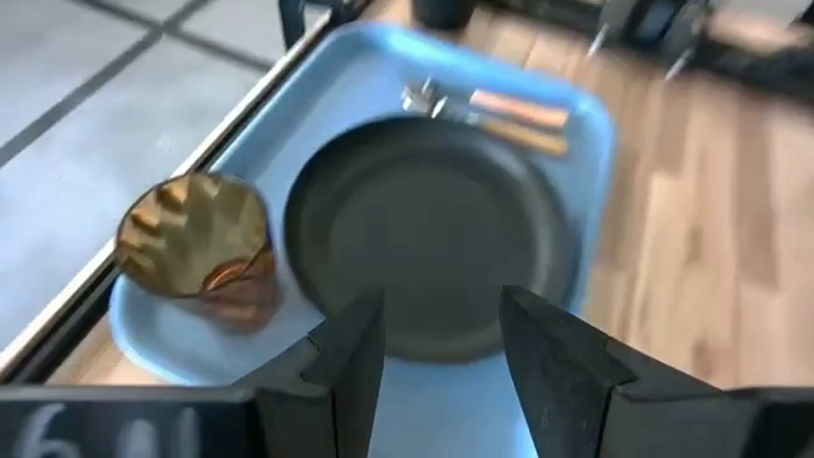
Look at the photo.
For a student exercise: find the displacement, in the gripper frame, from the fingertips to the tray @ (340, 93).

left 93 mm / up 44 mm / forward 407 mm

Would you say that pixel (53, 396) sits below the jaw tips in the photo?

yes

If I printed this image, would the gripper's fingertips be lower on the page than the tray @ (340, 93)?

yes

